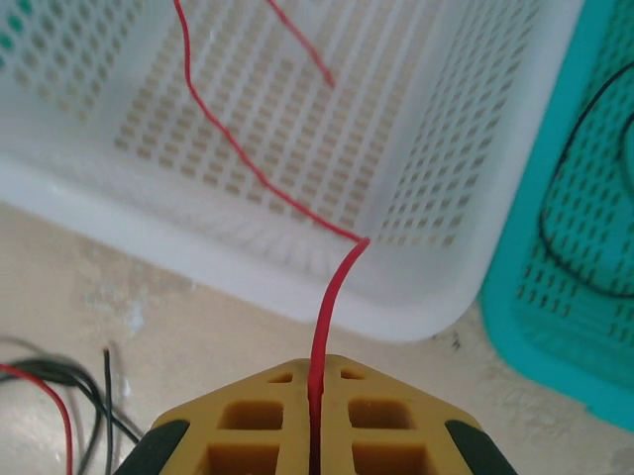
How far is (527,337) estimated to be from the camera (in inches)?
6.61

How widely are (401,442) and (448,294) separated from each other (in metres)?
0.115

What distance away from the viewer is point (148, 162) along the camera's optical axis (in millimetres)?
257

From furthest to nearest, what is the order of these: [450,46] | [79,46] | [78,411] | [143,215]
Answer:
[450,46], [78,411], [79,46], [143,215]

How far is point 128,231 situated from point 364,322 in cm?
10.3

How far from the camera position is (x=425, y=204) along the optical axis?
0.711 feet

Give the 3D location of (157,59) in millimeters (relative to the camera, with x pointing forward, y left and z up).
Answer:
(265, 108, 120)

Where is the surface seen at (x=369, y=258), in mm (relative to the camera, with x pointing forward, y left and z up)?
(236, -33, -14)

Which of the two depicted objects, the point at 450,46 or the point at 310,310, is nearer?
the point at 310,310

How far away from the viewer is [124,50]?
0.829 ft

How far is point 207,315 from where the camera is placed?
0.846 ft

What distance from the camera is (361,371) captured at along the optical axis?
82 mm

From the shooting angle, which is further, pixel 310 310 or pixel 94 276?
pixel 94 276

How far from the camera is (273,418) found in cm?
7.2

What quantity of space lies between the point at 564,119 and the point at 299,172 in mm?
153

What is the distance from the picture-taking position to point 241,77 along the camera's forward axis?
26.8 cm

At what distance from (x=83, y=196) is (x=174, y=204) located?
0.063 meters
